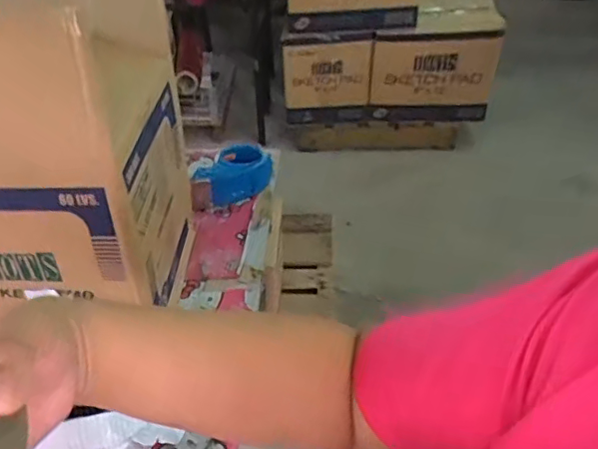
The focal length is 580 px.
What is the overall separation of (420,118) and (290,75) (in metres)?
0.589

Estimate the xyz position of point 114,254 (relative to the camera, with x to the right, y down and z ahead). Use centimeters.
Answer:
(-20.4, 3.3, 61.8)

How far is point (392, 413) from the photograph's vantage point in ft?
1.096

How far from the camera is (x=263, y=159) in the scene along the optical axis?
1043 mm

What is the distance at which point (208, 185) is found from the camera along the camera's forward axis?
0.991m

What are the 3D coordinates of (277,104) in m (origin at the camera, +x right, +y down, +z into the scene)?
(-0.104, -0.493, 2.505)

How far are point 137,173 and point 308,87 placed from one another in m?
1.696

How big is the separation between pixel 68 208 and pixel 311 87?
175.9 centimetres

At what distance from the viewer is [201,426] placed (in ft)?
1.134

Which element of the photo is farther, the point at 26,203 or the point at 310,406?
the point at 26,203

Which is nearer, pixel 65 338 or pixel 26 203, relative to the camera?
pixel 65 338

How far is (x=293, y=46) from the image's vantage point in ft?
7.160

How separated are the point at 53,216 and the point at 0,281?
134 mm

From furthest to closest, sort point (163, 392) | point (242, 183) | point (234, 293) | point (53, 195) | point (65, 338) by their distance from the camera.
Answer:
point (242, 183) > point (234, 293) > point (53, 195) > point (163, 392) > point (65, 338)

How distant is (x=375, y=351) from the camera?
1.209 ft

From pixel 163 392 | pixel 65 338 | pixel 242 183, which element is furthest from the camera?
pixel 242 183

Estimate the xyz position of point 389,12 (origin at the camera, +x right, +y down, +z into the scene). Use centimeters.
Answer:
(30.6, -73.8, 221.0)

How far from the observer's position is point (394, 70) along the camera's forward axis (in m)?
2.298

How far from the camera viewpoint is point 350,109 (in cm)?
235.7

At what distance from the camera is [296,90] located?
7.440 ft

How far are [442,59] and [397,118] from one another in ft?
0.923

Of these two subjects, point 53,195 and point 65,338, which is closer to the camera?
point 65,338

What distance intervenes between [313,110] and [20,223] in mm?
1859
